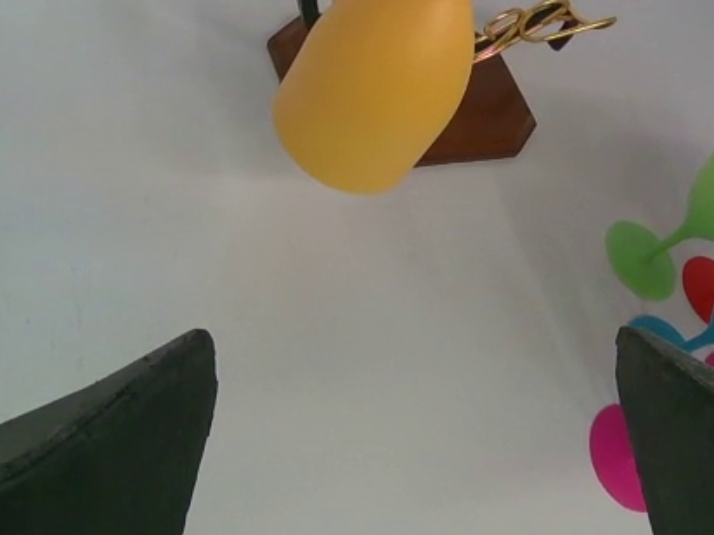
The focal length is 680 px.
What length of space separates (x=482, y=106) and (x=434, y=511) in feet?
1.04

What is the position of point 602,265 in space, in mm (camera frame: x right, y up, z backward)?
(199, 1, -531)

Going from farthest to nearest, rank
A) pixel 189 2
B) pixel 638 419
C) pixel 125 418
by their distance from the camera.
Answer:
pixel 189 2 → pixel 638 419 → pixel 125 418

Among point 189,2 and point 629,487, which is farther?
point 189,2

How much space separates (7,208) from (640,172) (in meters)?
0.51

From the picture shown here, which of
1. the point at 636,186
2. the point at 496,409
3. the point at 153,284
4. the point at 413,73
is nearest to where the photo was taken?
the point at 413,73

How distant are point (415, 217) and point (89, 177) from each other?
209 millimetres

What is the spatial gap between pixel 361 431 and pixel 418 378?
0.174 ft

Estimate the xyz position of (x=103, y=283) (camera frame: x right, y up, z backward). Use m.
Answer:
(-0.134, -0.008, -0.373)

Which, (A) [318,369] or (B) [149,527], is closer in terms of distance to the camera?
(B) [149,527]

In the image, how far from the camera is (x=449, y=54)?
28.3cm

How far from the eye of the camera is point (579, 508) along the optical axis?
422 mm

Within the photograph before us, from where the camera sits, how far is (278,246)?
425 millimetres

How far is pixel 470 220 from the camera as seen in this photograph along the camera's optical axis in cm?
49.7

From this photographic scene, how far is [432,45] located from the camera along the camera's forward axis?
10.90 inches

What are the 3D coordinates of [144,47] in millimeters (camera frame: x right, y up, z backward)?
(-138, 144, -453)

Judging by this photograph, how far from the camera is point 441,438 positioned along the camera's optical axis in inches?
16.05

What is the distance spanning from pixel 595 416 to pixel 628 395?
0.35 m

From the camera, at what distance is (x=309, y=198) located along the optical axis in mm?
450

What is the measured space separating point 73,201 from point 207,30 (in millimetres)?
167

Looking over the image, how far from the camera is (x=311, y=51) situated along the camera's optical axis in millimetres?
306

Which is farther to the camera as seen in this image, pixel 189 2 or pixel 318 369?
pixel 189 2

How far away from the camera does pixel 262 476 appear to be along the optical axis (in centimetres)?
35.9
